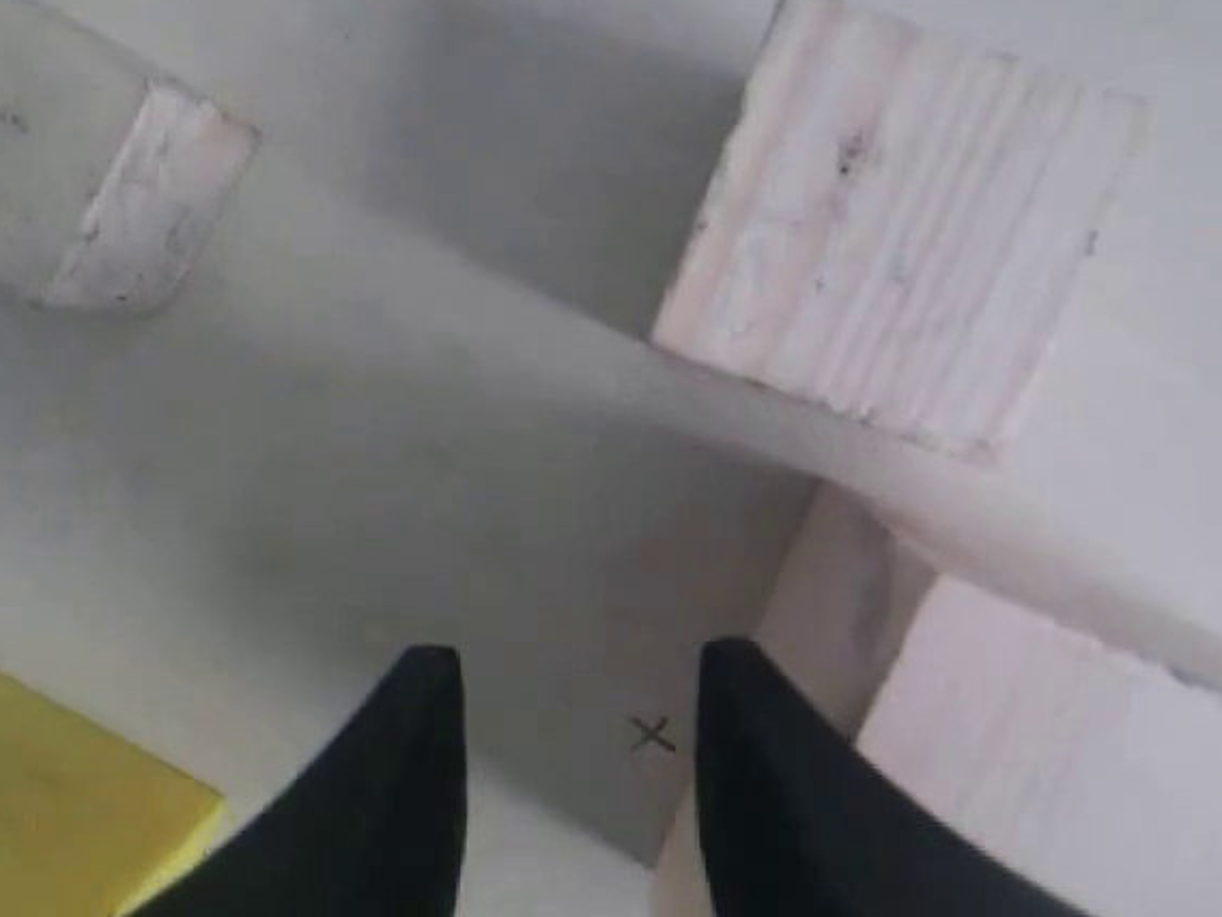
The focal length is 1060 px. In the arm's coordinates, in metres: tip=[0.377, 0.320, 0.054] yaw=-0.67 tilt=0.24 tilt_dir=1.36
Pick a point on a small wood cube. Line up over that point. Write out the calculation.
Small wood cube: at (913, 184)
Where the gripper would land: (616, 550)
Error right in the image ≈ 0.038 m
Error up in the image ≈ 0.063 m
Image right, in the arm's axes = (cos(yaw), sin(yaw)) = (cos(-0.67), sin(-0.67)) = (0.784, -0.621)
Image up, in the arm's axes = (-sin(yaw), cos(yaw)) = (0.621, 0.784)
Move = error right × image right + error up × image up = 0.038 × (0.784, -0.621) + 0.063 × (0.621, 0.784) = (0.069, 0.026) m
Target = tip + move = (0.377, 0.320) + (0.069, 0.026) = (0.446, 0.346) m
Length of the move = √(0.069² + 0.026²) = 0.074 m
Lined up before moving (within 0.02 m)? 0.074 ≥ 0.02, so no
